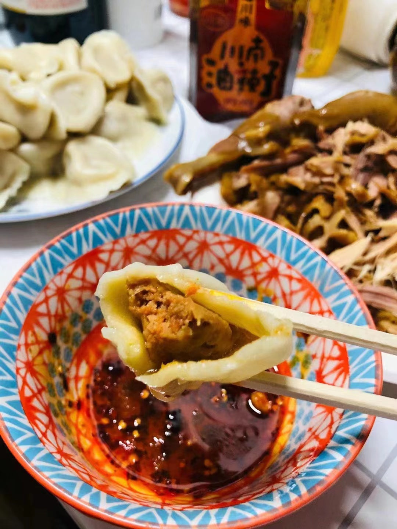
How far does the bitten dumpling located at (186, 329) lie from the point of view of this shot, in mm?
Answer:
Roughly 151 mm.
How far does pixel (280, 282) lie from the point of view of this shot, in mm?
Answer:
Roughly 211 mm.
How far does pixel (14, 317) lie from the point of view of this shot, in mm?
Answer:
Roughly 180 mm.
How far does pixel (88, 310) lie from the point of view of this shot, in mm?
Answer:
Roughly 213 mm.
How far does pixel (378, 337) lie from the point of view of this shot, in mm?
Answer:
Roughly 160 mm.
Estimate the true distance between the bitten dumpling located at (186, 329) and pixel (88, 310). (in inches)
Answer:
Roughly 2.8 in.
